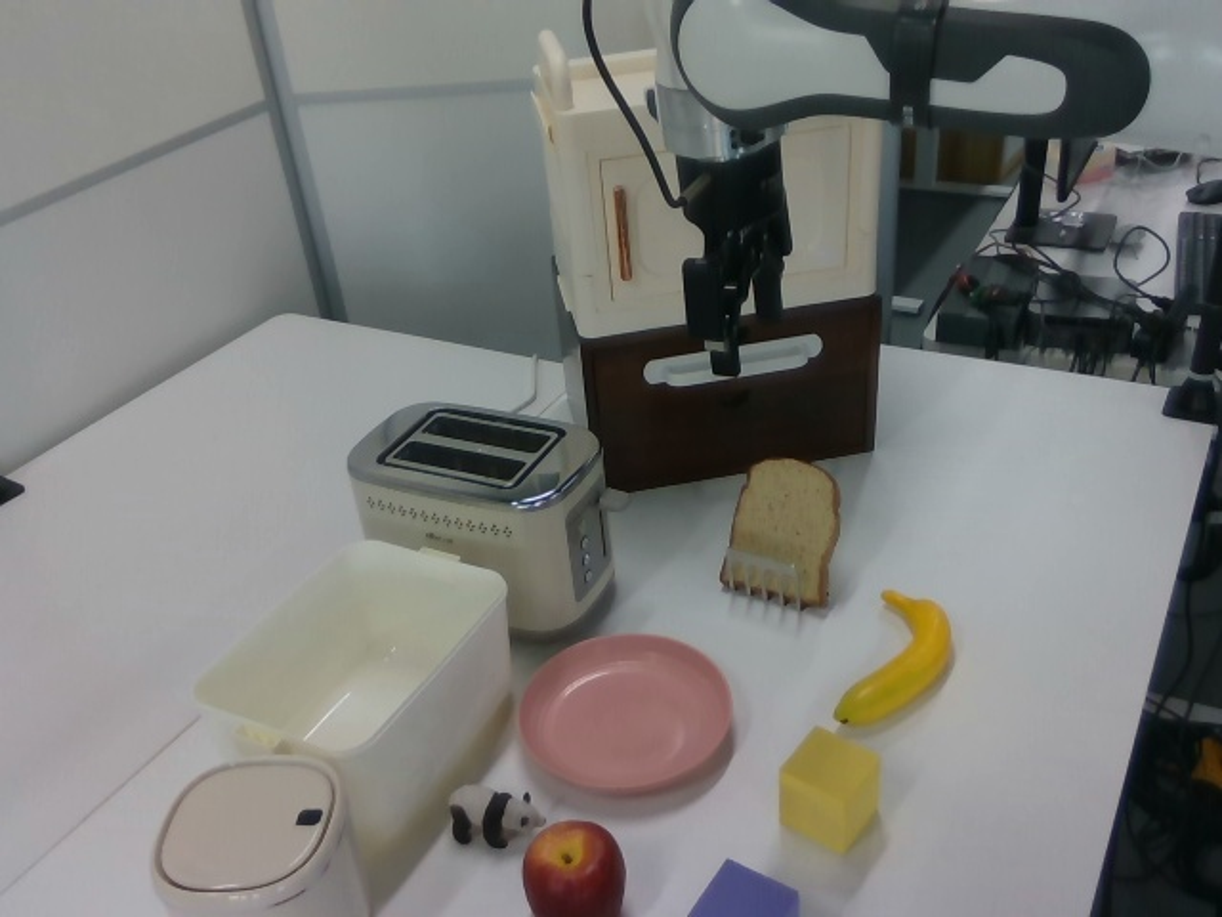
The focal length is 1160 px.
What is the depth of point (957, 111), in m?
0.610
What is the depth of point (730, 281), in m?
0.864
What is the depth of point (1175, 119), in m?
0.586
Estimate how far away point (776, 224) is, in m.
0.919
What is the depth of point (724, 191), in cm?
81.4
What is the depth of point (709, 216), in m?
0.829
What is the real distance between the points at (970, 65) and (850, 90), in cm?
6.5
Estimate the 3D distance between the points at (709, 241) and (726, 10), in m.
0.228
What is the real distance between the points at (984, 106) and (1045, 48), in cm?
4.0
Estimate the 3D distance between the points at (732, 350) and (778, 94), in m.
0.258
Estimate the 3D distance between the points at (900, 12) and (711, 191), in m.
0.235
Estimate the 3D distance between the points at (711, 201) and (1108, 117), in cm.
29.8
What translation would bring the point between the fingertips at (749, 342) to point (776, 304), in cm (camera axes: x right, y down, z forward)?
2.4, -3.3, 2.0
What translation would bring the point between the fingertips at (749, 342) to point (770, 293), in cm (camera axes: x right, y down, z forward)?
1.9, -4.2, 1.6
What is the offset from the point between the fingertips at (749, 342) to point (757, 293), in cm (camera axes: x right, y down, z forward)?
0.9, -4.3, 2.2
